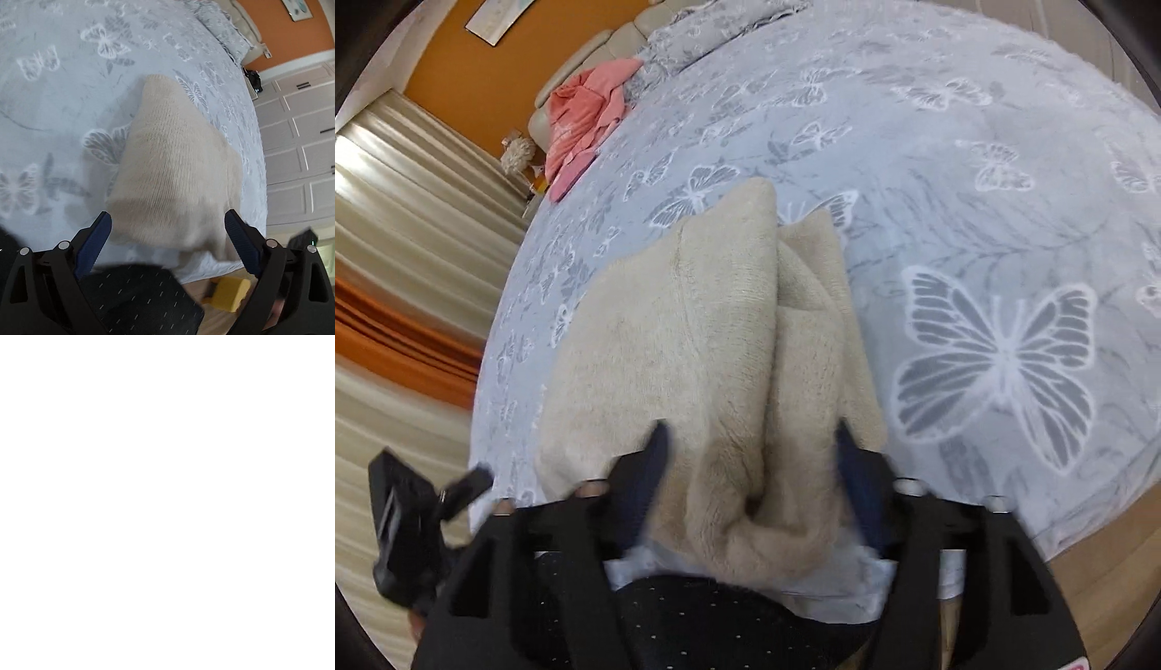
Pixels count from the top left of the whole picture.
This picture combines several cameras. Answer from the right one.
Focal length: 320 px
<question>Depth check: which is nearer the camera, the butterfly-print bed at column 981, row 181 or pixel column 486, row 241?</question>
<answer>The butterfly-print bed at column 981, row 181 is closer to the camera.</answer>
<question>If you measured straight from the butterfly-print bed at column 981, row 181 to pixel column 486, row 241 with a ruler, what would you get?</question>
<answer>My estimate is 2.274 m.</answer>
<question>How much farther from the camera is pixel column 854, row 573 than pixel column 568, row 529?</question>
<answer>By about 0.082 m.</answer>
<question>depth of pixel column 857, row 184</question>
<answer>Approximately 0.240 m.</answer>
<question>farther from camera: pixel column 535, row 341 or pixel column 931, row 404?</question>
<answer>Looks like pixel column 535, row 341.</answer>
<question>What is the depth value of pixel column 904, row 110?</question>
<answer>Roughly 0.245 m.</answer>
